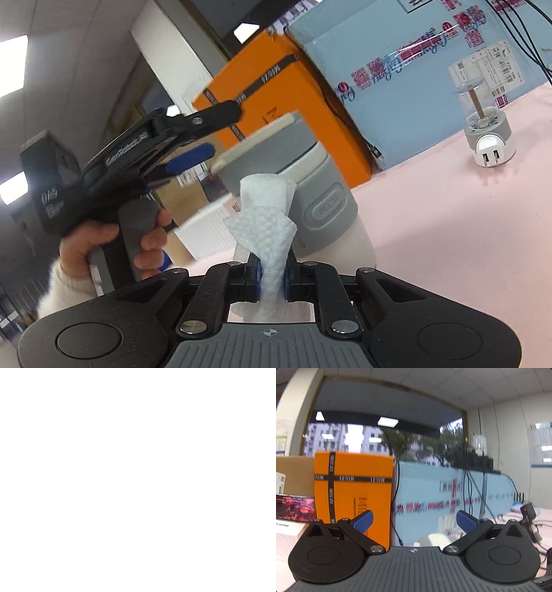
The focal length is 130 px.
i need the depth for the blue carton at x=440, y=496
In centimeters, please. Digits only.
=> 47.1
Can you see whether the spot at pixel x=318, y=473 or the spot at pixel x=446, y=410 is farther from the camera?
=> spot at pixel x=446, y=410
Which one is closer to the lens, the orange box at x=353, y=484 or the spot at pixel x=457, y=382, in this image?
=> orange box at x=353, y=484
